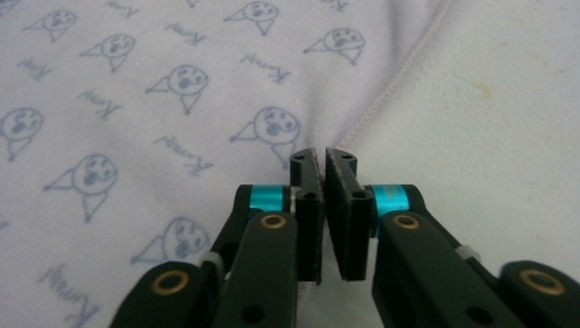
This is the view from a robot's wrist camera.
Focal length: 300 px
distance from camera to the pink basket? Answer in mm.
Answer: There isn't a pink basket in this view.
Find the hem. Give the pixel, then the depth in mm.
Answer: 382,103, 131 mm
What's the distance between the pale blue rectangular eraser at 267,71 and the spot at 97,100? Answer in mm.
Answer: The camera can't see the pale blue rectangular eraser from here.
